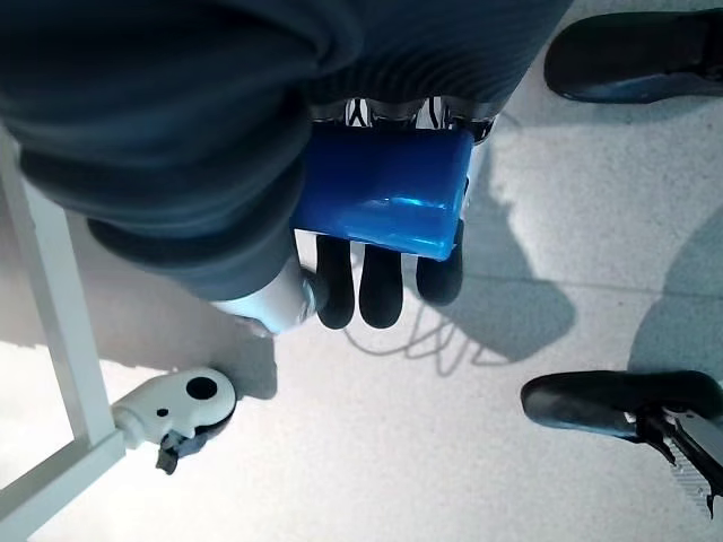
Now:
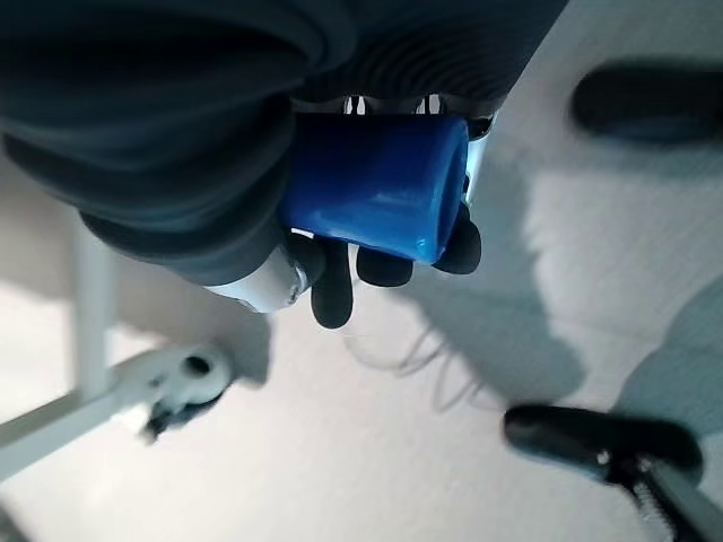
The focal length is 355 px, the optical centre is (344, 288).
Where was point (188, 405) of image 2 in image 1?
[201, 428]
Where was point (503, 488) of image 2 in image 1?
[530, 459]
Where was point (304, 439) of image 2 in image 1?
[325, 442]
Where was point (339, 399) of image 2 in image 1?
[354, 397]
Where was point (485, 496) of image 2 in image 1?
[513, 469]
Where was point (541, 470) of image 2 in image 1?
[566, 436]
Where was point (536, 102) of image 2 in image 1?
hidden
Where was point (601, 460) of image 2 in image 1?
[629, 418]
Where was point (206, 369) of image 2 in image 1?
[213, 389]
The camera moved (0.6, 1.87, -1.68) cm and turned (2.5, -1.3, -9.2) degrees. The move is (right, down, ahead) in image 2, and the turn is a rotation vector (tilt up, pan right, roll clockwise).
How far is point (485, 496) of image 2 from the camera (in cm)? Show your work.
Match in image 1: (513, 469)
Lens distortion: small
Corrected for the turn = (513, 469) rotated by (-2.5, 1.3, 9.2) degrees = (494, 517)
Disparity in y = 517 - 496 = 21 px
Pixels from centre = 517 - 288 = 229 px
Depth = (focal length × move down - pixels from centre × move ahead) / disparity = (355 × 1.87 - 229 × (-1.68)) / 21 = (663.85 - (-384.72)) / 21 = 1048.57 / 21 = 49.9 cm
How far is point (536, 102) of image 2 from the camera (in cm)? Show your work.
Match in image 1: hidden, so can't triangulate
Estimated depth ≈ 37.6 cm
